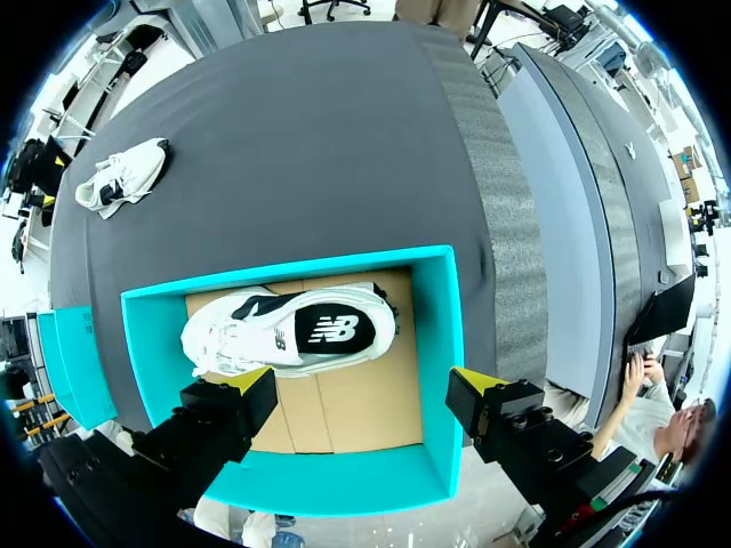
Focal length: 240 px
measured depth of the surface at (346, 331) = 27.1 centimeters
viewer distance to the surface at (193, 130) = 32.3 centimeters
lens-to-surface at (344, 121) distance = 33.3 centimeters
measured depth of the surface at (174, 335) = 27.2 centimeters
the surface at (515, 167) z distance from camera = 34.4 centimeters
the surface at (249, 200) depth = 32.5 centimeters
the surface at (424, 412) depth value = 30.9 centimeters
